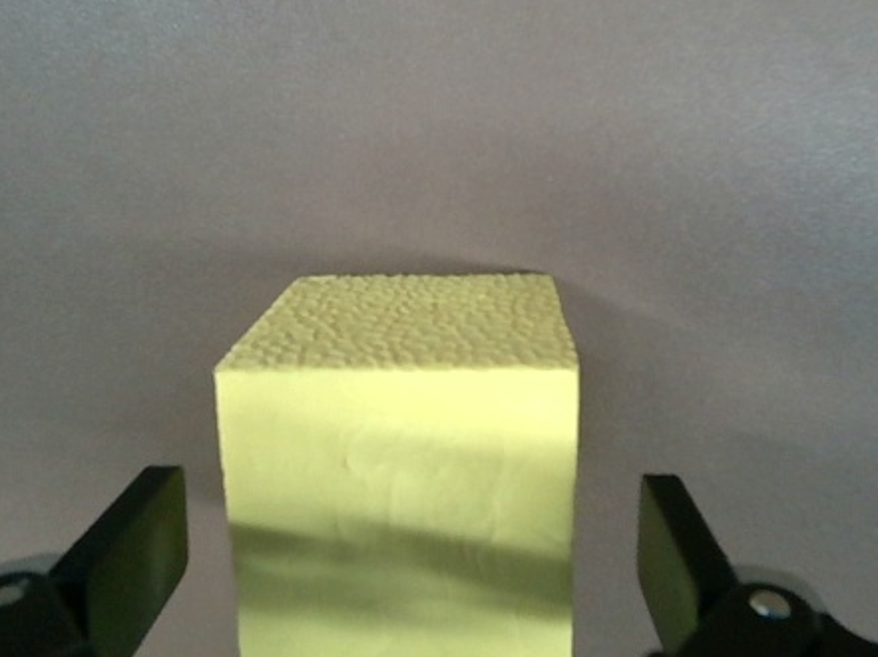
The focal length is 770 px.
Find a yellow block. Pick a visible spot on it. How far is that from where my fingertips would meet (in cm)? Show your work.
Where the fingertips would meet: at (413, 513), depth: about 16.4 cm
Yellow block: at (401, 411), depth: about 12.5 cm
Ahead = object depth - fingertip depth = 12.5 - 16.4 = -3.9 cm
Right of the fingertips: about 0.0 cm
Down from the fingertips: about -3.2 cm
Total distance = sqrt(ahead^2 + right^2 + down^2) = sqrt((-3.9)^2 + 0.0^2 + (-3.2)^2) = 5.0 cm
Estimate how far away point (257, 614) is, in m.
0.13
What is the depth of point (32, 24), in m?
0.17
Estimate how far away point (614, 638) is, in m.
0.20
